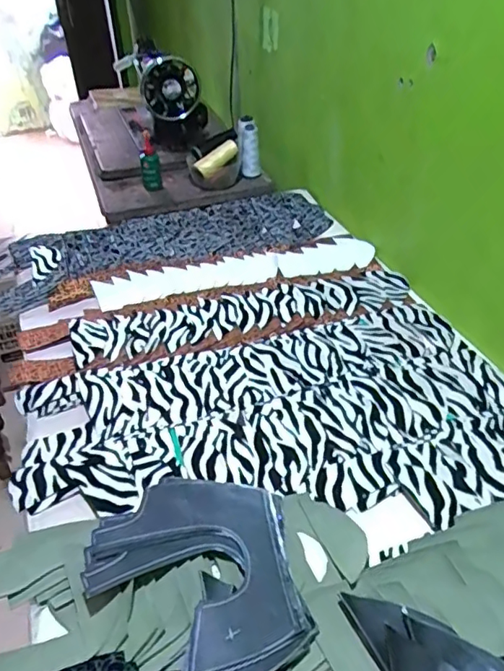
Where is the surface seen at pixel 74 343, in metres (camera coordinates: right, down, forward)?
(-0.266, 0.012, 0.808)

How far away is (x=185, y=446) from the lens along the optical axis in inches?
24.96

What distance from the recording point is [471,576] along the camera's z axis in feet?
1.602

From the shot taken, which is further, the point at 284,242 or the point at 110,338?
the point at 284,242

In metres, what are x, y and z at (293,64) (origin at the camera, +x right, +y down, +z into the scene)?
(0.093, -0.610, 1.216)

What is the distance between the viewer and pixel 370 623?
45.3cm

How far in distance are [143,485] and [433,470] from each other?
31.7cm

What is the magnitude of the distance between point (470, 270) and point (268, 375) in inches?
13.29

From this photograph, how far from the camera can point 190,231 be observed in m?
1.068

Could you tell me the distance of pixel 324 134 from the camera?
1.062 meters

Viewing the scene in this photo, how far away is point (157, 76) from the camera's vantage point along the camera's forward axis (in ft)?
4.291

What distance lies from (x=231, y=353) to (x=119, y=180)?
2.476 feet

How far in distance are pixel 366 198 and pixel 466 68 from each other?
32.9 centimetres

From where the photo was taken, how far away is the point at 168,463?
616 millimetres

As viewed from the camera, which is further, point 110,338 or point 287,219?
point 287,219

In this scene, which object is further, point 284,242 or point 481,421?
point 284,242

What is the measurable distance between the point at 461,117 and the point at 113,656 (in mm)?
750

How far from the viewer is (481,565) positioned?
0.496m

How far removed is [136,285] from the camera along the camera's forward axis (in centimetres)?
92.6

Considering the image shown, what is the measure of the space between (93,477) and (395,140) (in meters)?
0.669

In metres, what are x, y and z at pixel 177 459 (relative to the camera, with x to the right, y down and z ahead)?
(-0.085, 0.143, 0.620)

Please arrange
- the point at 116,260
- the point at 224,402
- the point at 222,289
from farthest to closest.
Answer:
the point at 116,260, the point at 222,289, the point at 224,402

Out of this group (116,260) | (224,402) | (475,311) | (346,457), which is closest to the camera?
(346,457)
